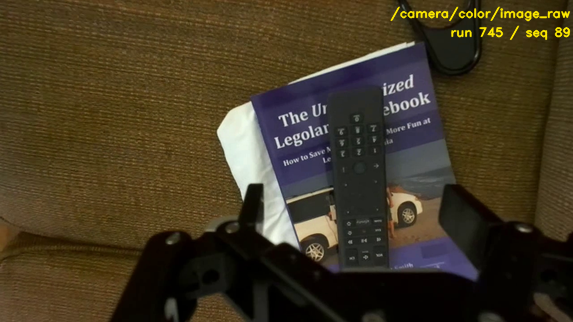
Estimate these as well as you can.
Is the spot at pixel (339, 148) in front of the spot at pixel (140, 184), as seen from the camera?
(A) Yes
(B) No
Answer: A
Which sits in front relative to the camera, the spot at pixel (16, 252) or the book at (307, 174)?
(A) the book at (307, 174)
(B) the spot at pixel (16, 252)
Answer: A
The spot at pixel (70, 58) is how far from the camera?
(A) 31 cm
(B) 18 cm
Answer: A
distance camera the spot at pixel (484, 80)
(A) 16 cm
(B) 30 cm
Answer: B
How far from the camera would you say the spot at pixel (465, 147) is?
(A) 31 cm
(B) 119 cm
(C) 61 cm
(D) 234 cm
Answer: A
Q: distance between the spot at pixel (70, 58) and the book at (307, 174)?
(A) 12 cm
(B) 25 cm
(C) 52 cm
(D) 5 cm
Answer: B
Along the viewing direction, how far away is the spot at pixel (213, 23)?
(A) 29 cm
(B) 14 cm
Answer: A
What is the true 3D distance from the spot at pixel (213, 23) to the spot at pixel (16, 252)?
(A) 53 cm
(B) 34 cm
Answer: B
